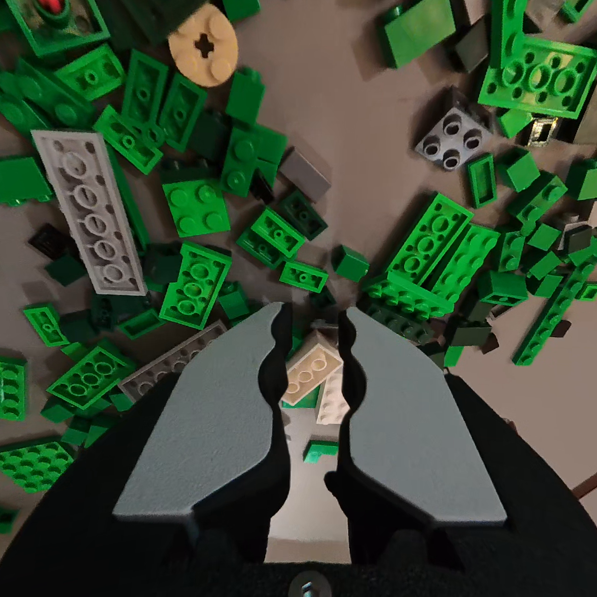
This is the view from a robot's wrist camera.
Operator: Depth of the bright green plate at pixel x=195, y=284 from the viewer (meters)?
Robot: 0.128 meters
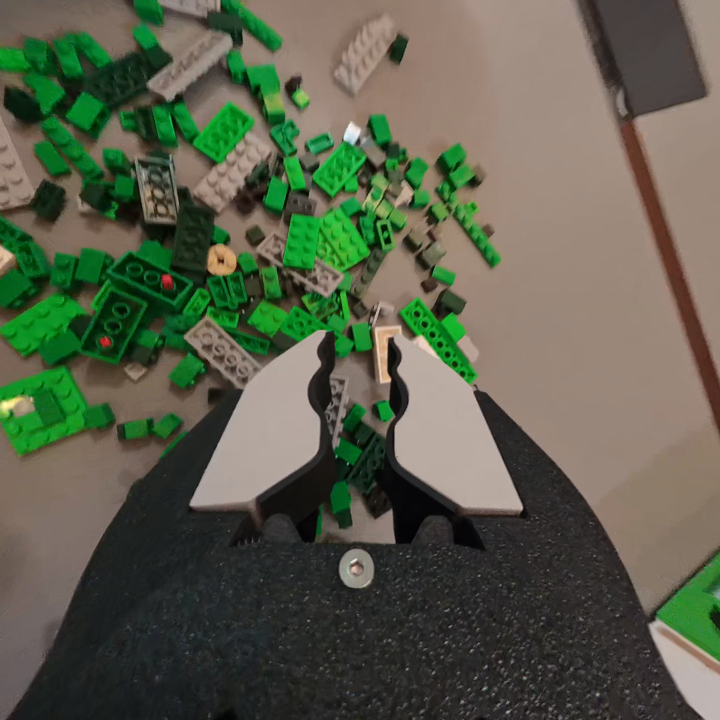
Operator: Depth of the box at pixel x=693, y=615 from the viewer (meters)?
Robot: 0.213 meters
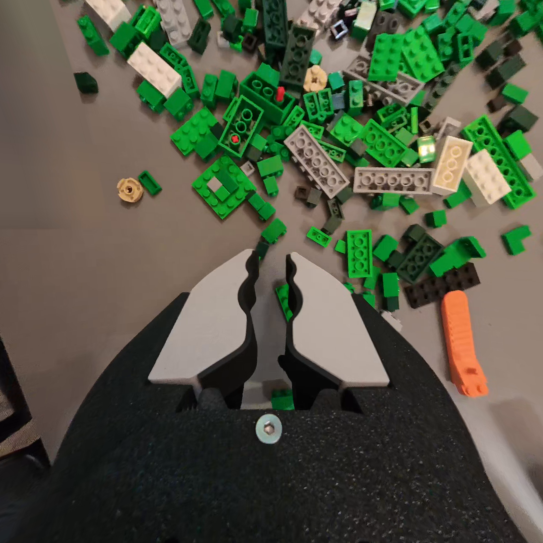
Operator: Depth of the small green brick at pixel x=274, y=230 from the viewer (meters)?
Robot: 0.153 meters
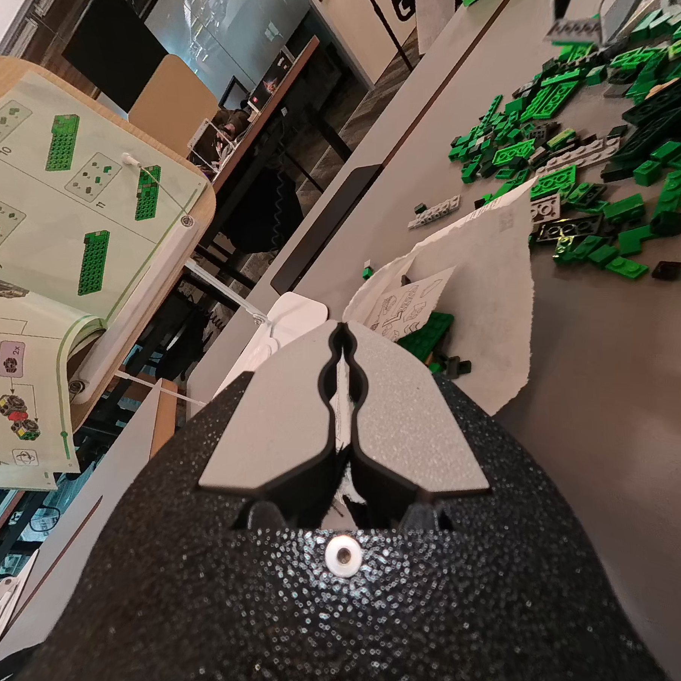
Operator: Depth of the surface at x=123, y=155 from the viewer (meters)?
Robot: 0.322 meters
